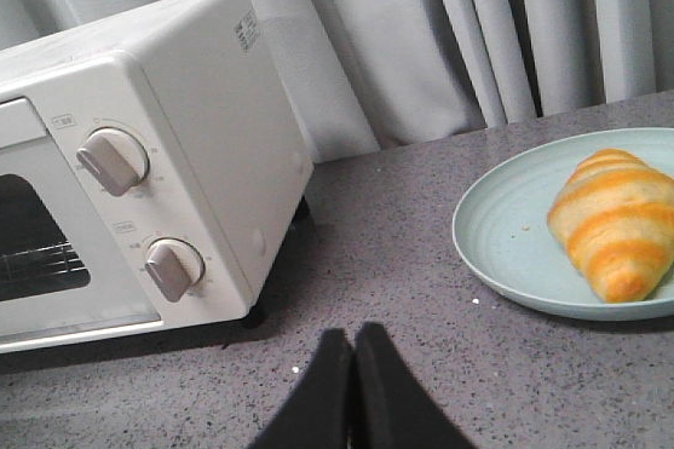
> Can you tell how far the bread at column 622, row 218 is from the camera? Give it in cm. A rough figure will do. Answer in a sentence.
From the viewpoint of this photo, the bread at column 622, row 218 is 33 cm away.
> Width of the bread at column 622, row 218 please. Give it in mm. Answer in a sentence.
The true width of the bread at column 622, row 218 is 80 mm.
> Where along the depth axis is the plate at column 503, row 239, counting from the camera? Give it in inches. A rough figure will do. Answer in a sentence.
The plate at column 503, row 239 appears at a camera distance of 16 in.
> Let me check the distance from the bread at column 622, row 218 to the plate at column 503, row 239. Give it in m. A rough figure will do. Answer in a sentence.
The bread at column 622, row 218 and the plate at column 503, row 239 sit about 0.10 m from each other.
